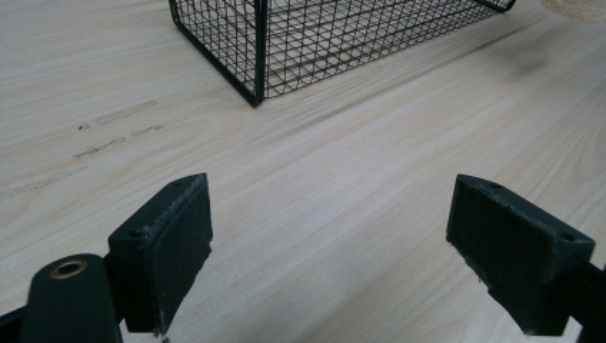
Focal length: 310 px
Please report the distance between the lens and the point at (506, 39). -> 13.2 in
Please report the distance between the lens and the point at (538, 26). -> 14.4 in
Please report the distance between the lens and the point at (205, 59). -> 10.3 in
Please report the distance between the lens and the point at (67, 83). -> 8.9 in
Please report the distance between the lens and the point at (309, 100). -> 9.4 in
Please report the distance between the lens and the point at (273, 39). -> 11.5 in
